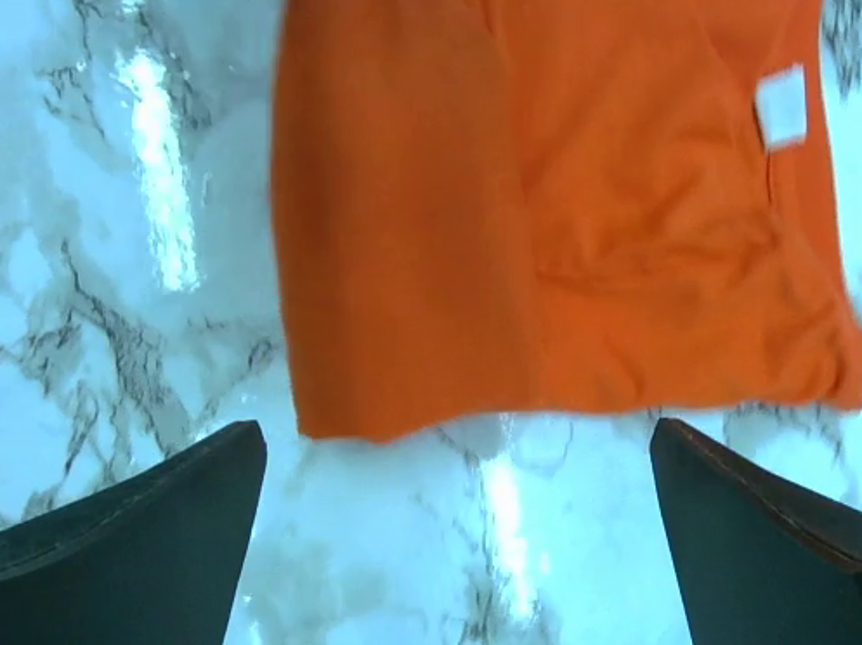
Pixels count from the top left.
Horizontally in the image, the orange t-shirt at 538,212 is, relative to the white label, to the left.
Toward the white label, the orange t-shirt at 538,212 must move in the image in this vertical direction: up.
